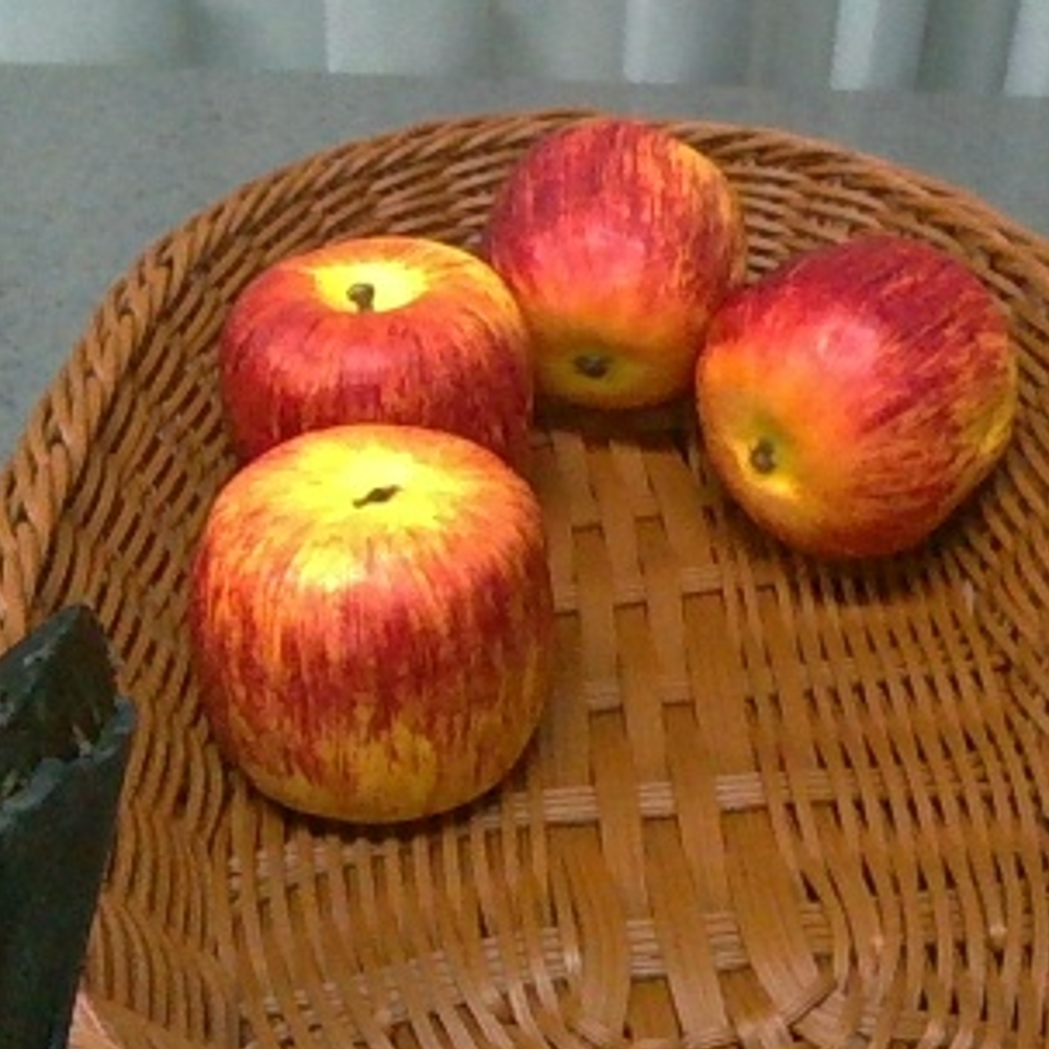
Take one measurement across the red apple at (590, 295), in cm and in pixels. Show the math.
True size: about 7.5 cm
Opposite edges: (544, 394), (666, 134)
Apparent size = sqrt((666 - 544)^2 + (394 - 134)^2) = 287 px
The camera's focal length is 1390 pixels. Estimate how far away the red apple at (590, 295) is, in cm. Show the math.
Distance = focal length * true size / apparent size = 1390 * 7.5 / 287 = 36.3 cm
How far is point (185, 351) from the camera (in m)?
0.335
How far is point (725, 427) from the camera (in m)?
0.315
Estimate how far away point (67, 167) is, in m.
0.553
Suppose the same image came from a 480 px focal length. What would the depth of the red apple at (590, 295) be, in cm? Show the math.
Distance = focal length * true size / apparent size = 480 * 7.5 / 287 = 12.5 cm
